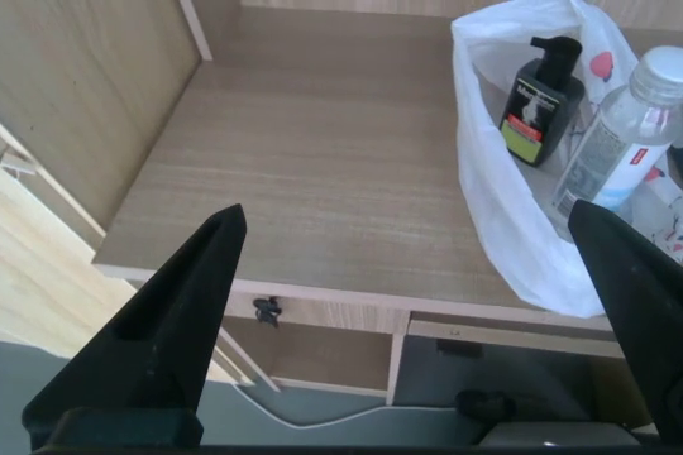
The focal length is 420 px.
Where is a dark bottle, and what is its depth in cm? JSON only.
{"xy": [548, 92], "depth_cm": 41.0}
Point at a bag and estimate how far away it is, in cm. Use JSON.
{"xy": [509, 188], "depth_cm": 34.0}
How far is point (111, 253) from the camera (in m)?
0.42
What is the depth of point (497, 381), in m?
1.06
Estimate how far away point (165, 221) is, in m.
0.44
